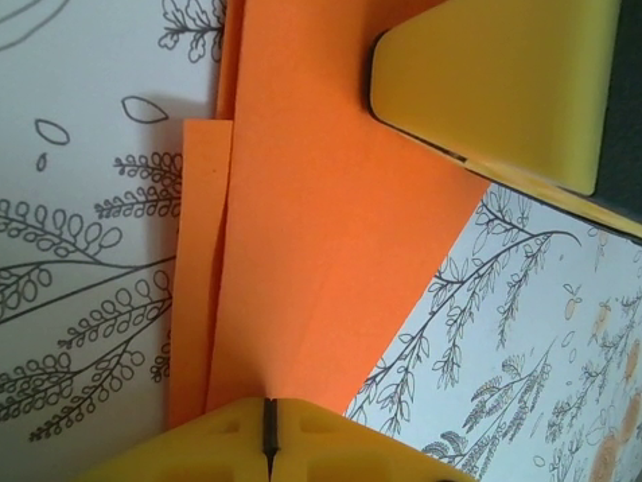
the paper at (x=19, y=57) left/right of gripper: left
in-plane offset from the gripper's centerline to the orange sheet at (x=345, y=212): 14mm right, 32mm up
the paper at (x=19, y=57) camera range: 62mm
